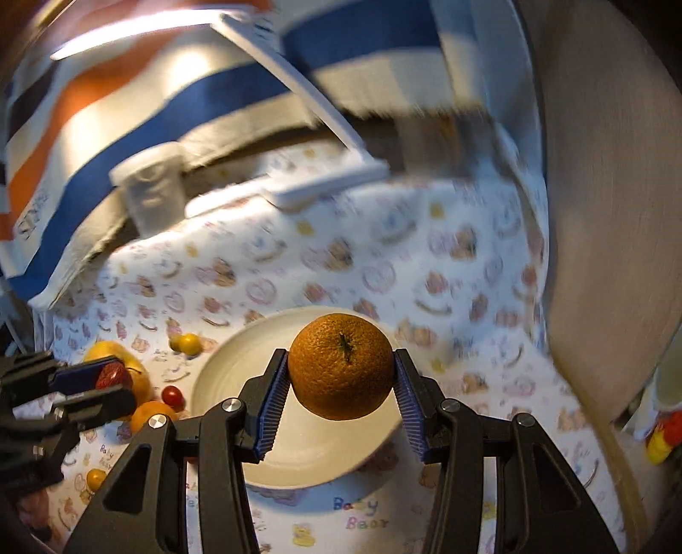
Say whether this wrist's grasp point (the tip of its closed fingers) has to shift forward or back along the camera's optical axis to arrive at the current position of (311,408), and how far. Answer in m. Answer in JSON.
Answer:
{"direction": "back", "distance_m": 0.028}

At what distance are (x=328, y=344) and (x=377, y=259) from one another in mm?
176

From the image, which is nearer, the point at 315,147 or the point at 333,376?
the point at 333,376

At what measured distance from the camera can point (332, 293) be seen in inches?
11.31

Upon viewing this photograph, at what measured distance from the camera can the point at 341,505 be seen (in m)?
0.13

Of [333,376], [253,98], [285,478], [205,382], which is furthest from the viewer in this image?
[253,98]

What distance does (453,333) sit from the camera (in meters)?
0.26

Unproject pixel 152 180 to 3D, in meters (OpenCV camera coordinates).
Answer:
(-0.225, -0.128, 0.233)

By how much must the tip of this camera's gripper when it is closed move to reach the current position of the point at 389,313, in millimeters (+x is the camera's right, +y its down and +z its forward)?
(51, -8, 154)

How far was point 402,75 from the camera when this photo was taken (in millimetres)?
148

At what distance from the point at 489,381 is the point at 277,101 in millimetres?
416

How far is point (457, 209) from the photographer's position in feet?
0.77

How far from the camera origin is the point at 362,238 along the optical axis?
0.834 ft

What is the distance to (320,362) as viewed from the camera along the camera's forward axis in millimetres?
100

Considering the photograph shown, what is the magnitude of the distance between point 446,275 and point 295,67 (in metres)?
0.26

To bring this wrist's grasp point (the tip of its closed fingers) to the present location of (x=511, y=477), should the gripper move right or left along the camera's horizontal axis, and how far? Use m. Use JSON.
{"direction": "right", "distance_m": 0.049}

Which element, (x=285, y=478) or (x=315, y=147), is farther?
(x=315, y=147)

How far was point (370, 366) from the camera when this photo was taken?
0.327ft

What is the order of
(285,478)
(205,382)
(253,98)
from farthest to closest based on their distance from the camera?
1. (253,98)
2. (205,382)
3. (285,478)

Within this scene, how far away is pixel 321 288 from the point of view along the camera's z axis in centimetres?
28.4

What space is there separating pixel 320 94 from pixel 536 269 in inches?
11.59

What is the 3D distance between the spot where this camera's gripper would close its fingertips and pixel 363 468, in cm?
9.6

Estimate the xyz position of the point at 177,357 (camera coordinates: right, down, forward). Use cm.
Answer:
(-21.3, 9.0, 28.3)

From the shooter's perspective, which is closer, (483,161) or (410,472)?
(410,472)

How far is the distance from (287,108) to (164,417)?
35.3 centimetres

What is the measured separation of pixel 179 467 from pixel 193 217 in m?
0.29

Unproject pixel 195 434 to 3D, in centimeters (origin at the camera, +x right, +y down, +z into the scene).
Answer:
(-4.7, 4.7, 6.5)
